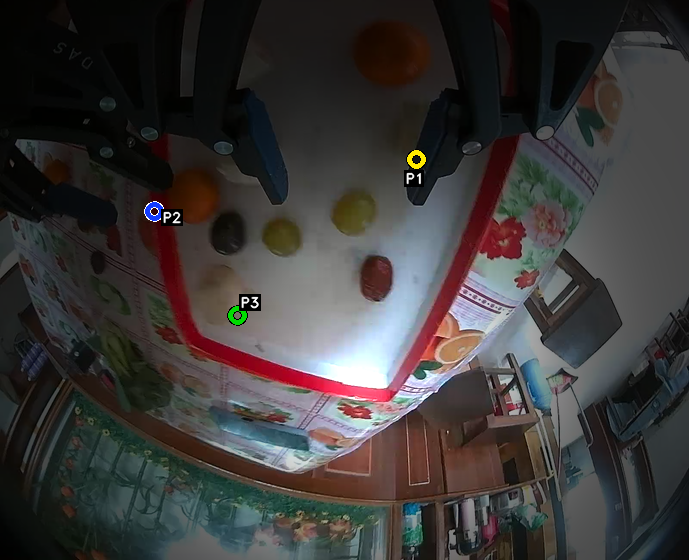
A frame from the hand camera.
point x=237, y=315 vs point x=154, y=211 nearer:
Point x=154, y=211.
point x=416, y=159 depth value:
0.10 meters.
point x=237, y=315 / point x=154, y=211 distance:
0.11 meters.
